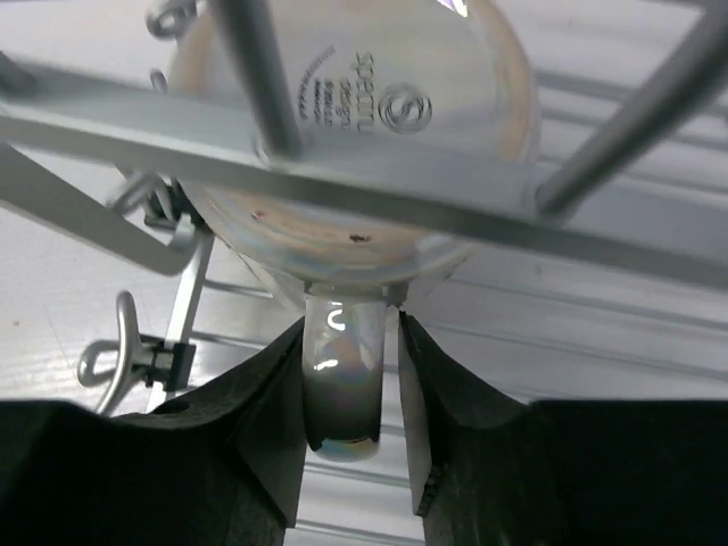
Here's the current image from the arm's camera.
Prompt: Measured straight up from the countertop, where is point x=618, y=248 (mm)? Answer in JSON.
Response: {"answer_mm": 206}

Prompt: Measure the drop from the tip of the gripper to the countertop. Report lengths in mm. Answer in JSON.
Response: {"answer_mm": 100}

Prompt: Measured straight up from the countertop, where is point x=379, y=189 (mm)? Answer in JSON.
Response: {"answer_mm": 208}

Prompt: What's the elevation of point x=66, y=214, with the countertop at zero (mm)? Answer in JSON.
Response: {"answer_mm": 156}

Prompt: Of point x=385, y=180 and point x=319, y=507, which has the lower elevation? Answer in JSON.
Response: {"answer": "point x=319, y=507"}

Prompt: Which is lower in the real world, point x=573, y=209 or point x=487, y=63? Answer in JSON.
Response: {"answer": "point x=487, y=63"}

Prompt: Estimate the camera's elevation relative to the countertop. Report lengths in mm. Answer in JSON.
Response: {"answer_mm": 250}

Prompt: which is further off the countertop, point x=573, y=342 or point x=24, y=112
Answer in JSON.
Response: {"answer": "point x=24, y=112"}

